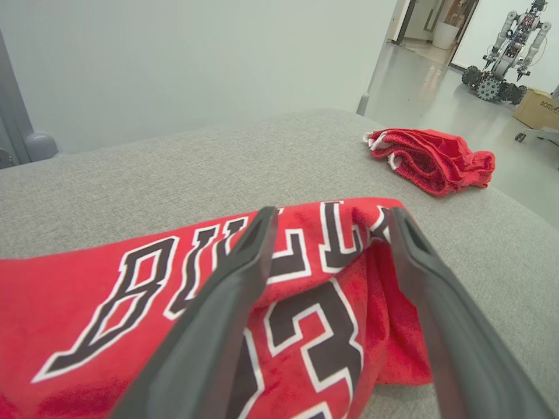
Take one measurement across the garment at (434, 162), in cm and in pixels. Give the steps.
True size ≈ 18.3 cm
Endpoints: (369, 146), (491, 177)
Apparent size = √((491 - 369)² + (177 - 146)²) = 126 px
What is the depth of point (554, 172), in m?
2.25
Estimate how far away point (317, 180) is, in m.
0.33
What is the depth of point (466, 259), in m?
0.30
